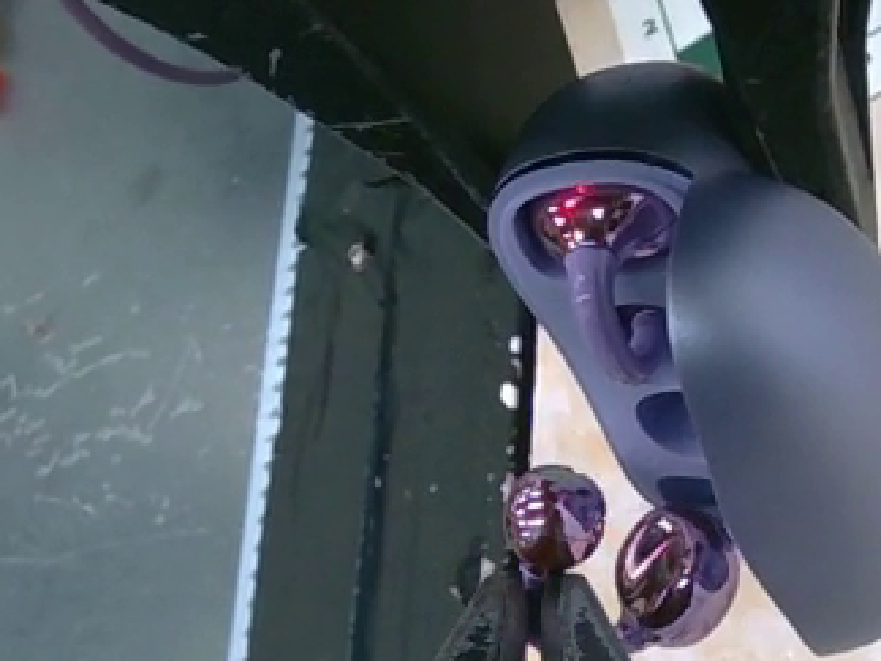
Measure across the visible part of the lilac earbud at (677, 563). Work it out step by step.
Real size ≈ 1.7 cm
Opposite edges: (677, 510), (677, 646)
Size in the image = 646 − 510 = 136 px
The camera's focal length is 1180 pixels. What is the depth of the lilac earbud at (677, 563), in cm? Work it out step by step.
Depth = focal length × real size / size in the image = 1180 × 1.7 / 136 = 14.8 cm
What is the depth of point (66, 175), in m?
0.614
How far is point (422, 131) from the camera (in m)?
0.120
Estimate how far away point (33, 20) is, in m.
0.683
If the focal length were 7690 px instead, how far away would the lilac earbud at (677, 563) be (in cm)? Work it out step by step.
Depth = focal length × real size / size in the image = 7690 × 1.7 / 136 = 96.1 cm
